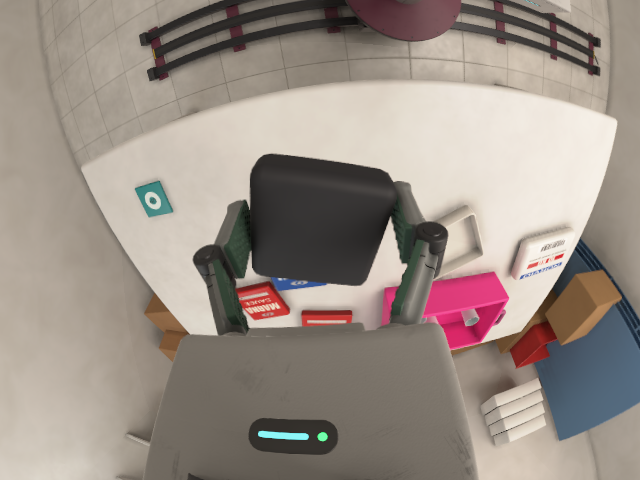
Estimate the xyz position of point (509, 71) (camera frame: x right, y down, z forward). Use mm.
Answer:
(1035, -920, 879)

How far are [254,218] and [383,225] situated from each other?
7.1cm

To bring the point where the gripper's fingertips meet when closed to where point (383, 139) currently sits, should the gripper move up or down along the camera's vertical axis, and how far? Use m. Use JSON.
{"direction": "up", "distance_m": 0.196}

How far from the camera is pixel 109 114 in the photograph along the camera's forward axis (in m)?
1.031

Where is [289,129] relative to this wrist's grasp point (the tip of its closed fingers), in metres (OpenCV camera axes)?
(-0.062, -0.211, 0.330)

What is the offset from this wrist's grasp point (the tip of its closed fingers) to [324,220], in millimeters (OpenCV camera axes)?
(3, 7, -23)

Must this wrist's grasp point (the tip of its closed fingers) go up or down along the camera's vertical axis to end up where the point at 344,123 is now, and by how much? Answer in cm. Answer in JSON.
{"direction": "up", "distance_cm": 22.1}

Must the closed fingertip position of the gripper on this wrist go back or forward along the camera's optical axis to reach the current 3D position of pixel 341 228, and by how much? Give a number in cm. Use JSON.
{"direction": "back", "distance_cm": 2.0}

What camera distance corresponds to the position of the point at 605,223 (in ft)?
3.508

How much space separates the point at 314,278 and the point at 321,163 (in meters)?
0.073

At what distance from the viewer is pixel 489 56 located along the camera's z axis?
85.3cm

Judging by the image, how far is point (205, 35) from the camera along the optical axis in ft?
2.723

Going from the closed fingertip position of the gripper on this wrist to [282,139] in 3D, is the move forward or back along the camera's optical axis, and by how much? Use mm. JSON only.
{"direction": "forward", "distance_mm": 343}

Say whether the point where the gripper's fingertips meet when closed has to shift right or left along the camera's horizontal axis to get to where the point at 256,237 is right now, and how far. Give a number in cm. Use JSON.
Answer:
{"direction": "left", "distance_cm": 3.6}

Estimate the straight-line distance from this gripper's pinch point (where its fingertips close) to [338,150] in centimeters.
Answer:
40.0

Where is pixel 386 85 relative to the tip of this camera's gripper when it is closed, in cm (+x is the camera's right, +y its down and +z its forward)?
(13.3, -28.8, 26.6)

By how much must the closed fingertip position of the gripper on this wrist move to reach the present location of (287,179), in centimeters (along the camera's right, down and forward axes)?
(-1.5, -1.2, -3.7)

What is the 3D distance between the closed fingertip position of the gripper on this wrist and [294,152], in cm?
40.4

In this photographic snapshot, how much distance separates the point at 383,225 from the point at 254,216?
0.234 ft

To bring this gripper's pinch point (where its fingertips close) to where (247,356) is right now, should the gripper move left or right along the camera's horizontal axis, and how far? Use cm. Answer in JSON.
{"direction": "left", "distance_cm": 1.8}
